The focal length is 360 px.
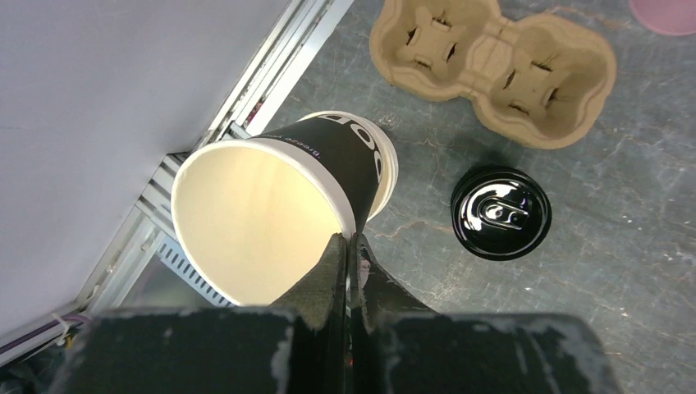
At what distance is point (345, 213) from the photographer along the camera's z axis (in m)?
0.14

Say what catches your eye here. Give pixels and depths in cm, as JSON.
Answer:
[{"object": "moulded brown pulp cup carrier", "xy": [492, 71], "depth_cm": 31.9}]

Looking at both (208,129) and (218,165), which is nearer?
(218,165)

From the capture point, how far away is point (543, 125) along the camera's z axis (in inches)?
13.46

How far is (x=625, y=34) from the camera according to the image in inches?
14.28

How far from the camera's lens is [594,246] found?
0.40m

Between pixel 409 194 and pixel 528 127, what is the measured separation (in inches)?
5.97

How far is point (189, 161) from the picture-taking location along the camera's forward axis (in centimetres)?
14.3

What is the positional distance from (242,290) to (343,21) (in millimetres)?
342

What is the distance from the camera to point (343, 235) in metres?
0.14

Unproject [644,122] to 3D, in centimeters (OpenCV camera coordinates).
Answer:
(30.9, -8.0, 37.3)

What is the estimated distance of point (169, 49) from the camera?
0.34 metres

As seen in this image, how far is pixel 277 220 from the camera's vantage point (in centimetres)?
19.6

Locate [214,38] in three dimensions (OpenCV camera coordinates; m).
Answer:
(-0.151, -0.173, 0.383)

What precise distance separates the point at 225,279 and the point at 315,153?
7.9 cm

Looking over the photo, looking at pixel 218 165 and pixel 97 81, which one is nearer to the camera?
pixel 218 165

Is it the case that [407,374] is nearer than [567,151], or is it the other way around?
[407,374]

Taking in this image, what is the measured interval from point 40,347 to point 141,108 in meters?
0.37
